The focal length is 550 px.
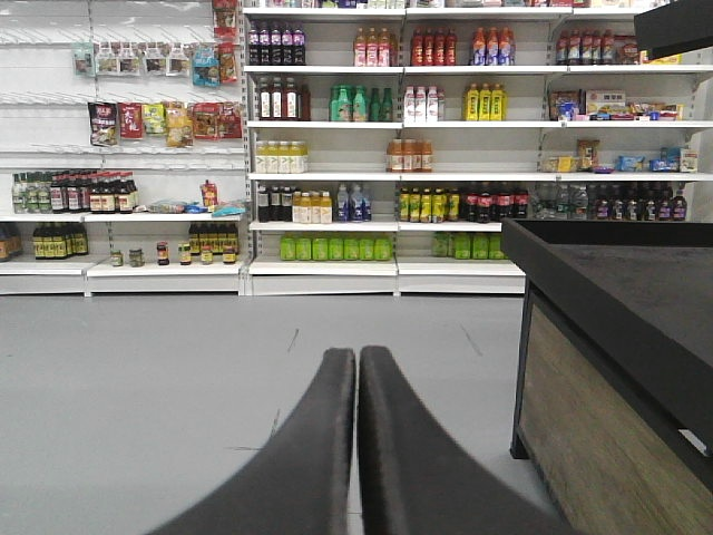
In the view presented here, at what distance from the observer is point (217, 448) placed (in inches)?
67.33

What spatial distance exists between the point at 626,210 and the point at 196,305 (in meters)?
2.457

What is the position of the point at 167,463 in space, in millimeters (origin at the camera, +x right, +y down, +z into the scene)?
(-547, 626, 1638)

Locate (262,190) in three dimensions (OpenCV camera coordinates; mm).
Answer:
(-529, -355, 3200)

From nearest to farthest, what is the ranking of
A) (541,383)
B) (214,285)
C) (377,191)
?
(541,383)
(214,285)
(377,191)

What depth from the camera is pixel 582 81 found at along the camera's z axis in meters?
3.195

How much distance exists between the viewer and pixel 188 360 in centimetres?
232.0

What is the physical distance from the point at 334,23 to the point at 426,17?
1.708 ft

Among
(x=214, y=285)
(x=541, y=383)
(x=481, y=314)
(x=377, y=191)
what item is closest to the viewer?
(x=541, y=383)

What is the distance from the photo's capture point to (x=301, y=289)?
124.39 inches

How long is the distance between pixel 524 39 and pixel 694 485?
9.471 feet

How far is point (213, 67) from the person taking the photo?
126.54 inches

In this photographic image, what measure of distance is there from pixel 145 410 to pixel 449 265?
6.283 ft

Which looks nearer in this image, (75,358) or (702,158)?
(75,358)

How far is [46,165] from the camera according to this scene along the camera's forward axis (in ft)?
11.011

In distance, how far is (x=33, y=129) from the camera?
10.863 feet

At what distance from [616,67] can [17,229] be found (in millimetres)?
3595

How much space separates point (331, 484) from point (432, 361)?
2.329m

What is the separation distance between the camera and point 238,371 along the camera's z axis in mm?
2221

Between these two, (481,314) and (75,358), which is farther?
(481,314)

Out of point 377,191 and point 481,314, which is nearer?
point 481,314

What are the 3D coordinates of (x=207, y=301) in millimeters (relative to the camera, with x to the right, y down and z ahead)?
(-807, 280, 3061)

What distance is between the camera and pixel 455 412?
1.923m
